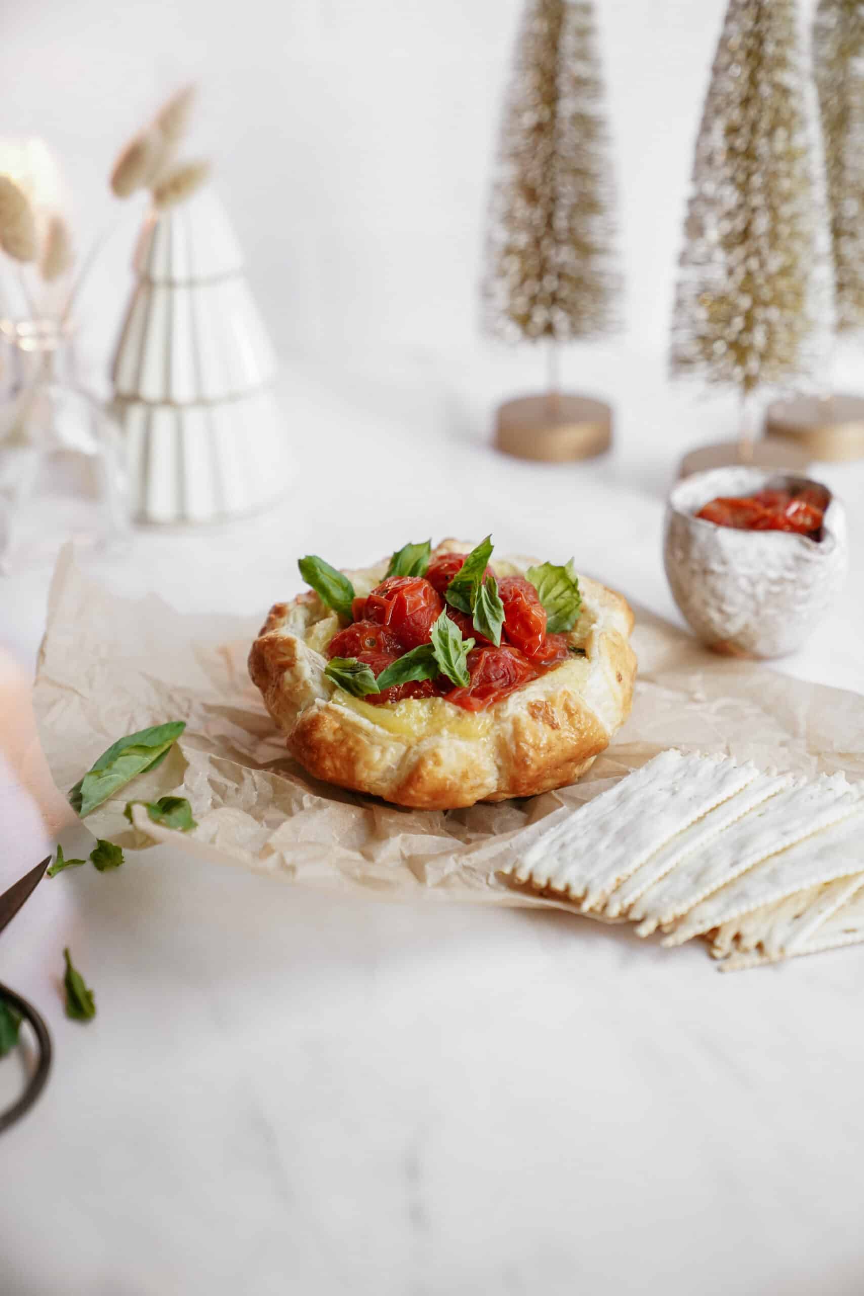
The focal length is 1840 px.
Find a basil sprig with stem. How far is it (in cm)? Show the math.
Location: (408, 664)
Opposite edges: (333, 682), (473, 646)
Span in the image = √((473 − 333)² + (682 − 646)²) = 145 px
True span ≈ 5.0 cm
Distance = focal length × true span ÷ span in the image = 1840 × 5.0 ÷ 145 = 63.4 cm
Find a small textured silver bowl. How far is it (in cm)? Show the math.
Location: (750, 567)
Opposite edges: (668, 498), (816, 623)
Span in the image = √((816 − 668)² + (623 − 498)²) = 194 px
True span ≈ 7.7 cm
Distance = focal length × true span ÷ span in the image = 1840 × 7.7 ÷ 194 = 73.0 cm
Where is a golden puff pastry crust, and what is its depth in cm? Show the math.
Location: (441, 727)
Opposite edges: (267, 709), (627, 709)
Span in the image = 627 − 267 = 360 px
True span ≈ 12.4 cm
Distance = focal length × true span ÷ span in the image = 1840 × 12.4 ÷ 360 = 63.4 cm
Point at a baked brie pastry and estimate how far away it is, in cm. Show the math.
Location: (446, 676)
Opposite edges: (251, 676), (635, 673)
Span in the image = √((635 − 251)² + (676 − 673)²) = 384 px
True span ≈ 13.4 cm
Distance = focal length × true span ÷ span in the image = 1840 × 13.4 ÷ 384 = 64.2 cm
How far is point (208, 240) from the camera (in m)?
0.879
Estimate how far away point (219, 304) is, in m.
0.887
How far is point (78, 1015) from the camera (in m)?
0.571
